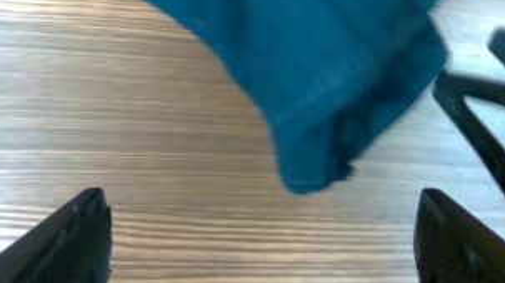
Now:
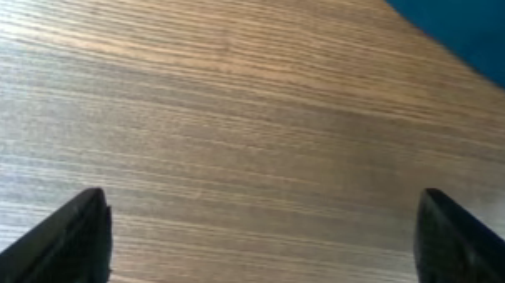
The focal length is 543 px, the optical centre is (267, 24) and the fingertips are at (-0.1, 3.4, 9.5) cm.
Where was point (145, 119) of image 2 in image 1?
[20, 63]
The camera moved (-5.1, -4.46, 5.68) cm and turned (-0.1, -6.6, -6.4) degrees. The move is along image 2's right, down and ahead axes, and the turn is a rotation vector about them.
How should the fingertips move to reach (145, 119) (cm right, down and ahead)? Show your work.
Same point in image 1: (20, 63)
Lens distortion: small
With the camera's turn undone = (20, 63) rotated by (0.1, 6.6, 6.4) degrees = (89, 37)
Disparity in y = 37 - 119 = -82 px
Pixels from centre = 37 - 24 = 13 px
Depth = (focal length × move down - pixels from centre × move ahead) / disparity = (543 × (-4.46) - 13 × 5.68) / (-82) = (-2421.78 - 73.84) / (-82) = -2495.62 / (-82) = 30.4 cm
Right of the camera = (x - centre x) × depth / focal length = (145 - 267) × 30.4 / 543 = -6.8 cm
Down from the camera = (y - centre y) × depth / focal length = (119 - 24) × 30.4 / 543 = 5.3 cm
From the fingertips = (right, down, depth) - fingertips = (-6.8, 5.3, 30.4) - (-0.1, 3.4, 9.5) = (-6.7, 1.9, 20.9) cm
Is that point where the fingertips would close? no
